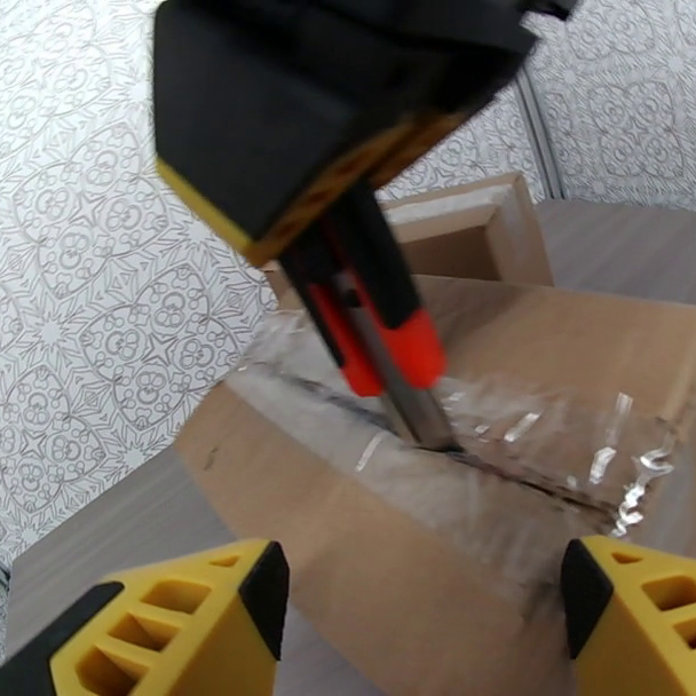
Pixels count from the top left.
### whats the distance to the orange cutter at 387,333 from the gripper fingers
5.7cm.

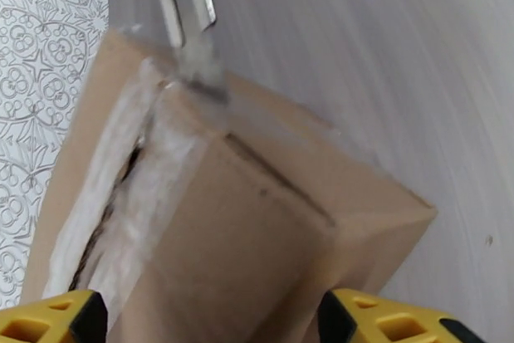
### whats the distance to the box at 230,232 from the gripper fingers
2.6cm.

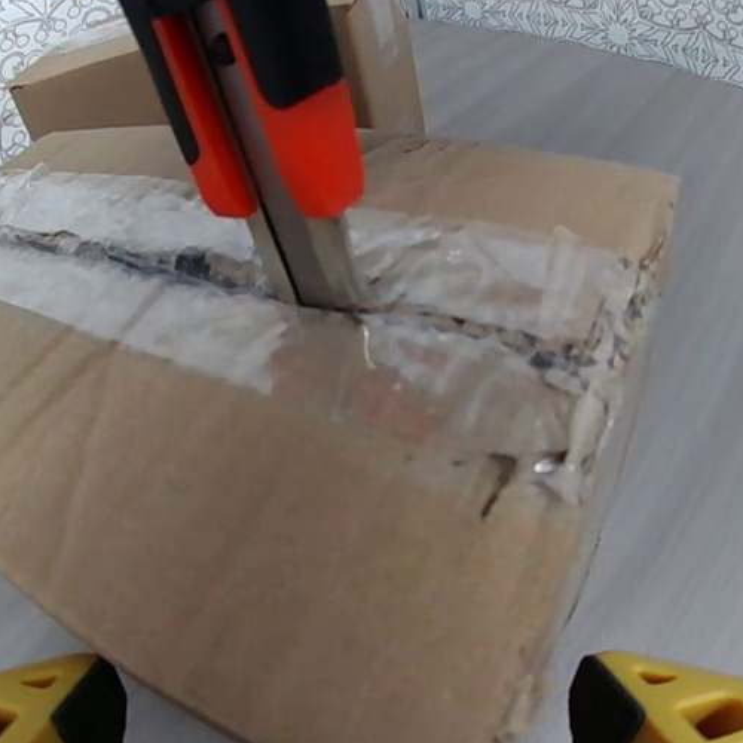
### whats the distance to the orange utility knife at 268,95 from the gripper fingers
9.0cm.

